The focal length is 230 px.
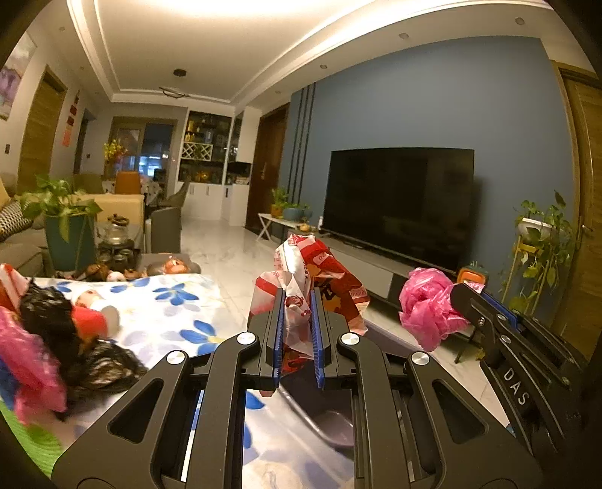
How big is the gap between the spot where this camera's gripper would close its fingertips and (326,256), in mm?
32

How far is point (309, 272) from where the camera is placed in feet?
0.44

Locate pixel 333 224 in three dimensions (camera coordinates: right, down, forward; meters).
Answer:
(0.322, -0.153, 2.124)

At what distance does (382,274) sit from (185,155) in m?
4.29

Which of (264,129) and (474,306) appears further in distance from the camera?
(264,129)

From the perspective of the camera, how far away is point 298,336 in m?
0.11

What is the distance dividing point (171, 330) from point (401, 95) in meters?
2.13

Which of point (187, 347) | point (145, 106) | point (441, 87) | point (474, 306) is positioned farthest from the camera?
point (145, 106)

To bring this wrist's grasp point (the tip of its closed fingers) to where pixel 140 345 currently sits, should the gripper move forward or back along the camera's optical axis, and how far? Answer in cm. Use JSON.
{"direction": "forward", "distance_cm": 8.6}

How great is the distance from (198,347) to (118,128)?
5.08m

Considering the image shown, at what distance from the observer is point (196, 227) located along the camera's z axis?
12.111ft

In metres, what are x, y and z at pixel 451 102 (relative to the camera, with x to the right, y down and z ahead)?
(1.111, -1.003, 1.163)

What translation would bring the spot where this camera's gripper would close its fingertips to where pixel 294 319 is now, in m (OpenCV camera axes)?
(-0.002, 0.004, -0.020)

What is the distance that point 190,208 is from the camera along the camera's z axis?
4.26 meters

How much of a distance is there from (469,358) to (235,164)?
4572mm

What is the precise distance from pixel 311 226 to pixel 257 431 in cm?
232.4

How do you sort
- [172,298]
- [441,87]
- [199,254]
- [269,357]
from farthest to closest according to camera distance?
[199,254]
[441,87]
[172,298]
[269,357]

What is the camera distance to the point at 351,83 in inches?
78.42

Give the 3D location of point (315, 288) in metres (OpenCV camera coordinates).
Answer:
(0.009, 0.025, 0.118)

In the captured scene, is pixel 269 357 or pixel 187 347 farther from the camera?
pixel 187 347

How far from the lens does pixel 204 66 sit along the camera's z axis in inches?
93.88

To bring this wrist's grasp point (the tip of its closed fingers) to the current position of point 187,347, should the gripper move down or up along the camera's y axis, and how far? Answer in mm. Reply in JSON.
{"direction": "down", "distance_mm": 101}

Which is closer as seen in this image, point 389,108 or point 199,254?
point 389,108

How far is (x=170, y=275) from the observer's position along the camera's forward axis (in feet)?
1.48

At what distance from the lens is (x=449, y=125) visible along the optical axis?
4.006ft

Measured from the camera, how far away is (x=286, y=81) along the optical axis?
2644 millimetres

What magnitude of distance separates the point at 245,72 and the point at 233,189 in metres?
2.17
